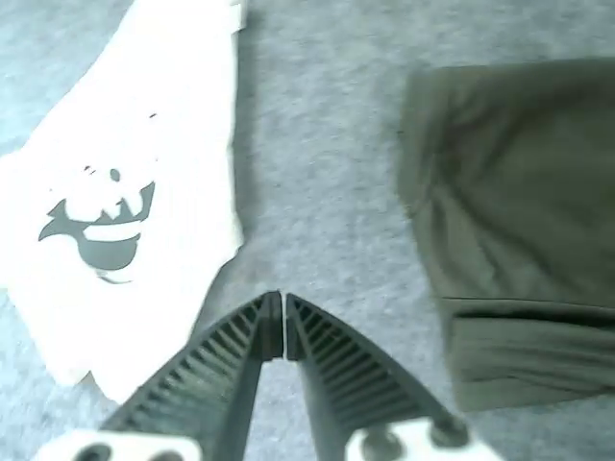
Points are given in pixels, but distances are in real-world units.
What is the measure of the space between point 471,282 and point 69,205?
217mm

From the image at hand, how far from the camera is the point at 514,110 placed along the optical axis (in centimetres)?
21.5

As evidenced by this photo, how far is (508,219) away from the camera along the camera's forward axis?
22.2 centimetres

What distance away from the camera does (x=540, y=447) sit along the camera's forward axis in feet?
0.73

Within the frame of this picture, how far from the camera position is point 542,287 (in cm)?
22.1

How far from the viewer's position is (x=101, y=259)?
0.24m

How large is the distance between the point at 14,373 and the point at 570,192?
34.3 cm

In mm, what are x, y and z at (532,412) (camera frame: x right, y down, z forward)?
(120, 95, 224)

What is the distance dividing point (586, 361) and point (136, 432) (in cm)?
22.2

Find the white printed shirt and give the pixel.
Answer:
[134,182]

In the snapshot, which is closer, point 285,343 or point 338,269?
point 285,343

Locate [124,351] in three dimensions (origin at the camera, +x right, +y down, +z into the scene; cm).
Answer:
(-9.6, 6.9, 24.0)

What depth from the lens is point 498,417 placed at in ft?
0.74

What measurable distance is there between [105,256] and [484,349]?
207mm

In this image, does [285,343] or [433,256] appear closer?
[285,343]

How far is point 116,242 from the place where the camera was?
23.5cm

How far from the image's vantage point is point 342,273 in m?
0.24
